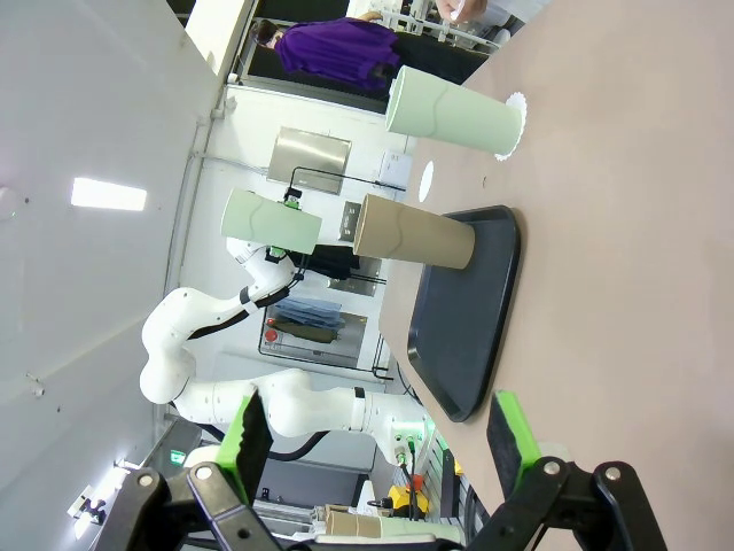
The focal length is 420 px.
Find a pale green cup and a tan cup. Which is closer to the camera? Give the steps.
Pale green cup: pixel (431, 108), depth ≈ 44.6 cm
Tan cup: pixel (393, 230), depth ≈ 53.1 cm
Comparison: 44.6 < 53.1
Answer: pale green cup
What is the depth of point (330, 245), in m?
4.081
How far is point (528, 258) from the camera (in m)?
0.409
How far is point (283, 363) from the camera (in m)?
4.302
